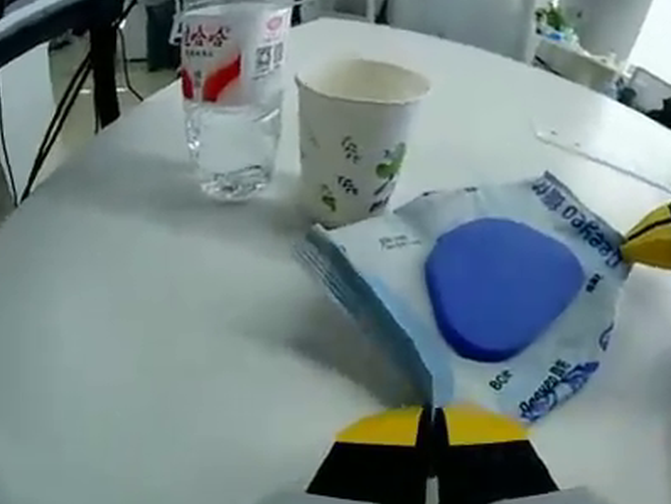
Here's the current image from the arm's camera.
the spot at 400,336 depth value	0.13 m
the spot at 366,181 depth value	0.17 m
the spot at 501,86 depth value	0.49 m
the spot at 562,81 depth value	0.69 m
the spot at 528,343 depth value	0.15 m
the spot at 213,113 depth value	0.17 m
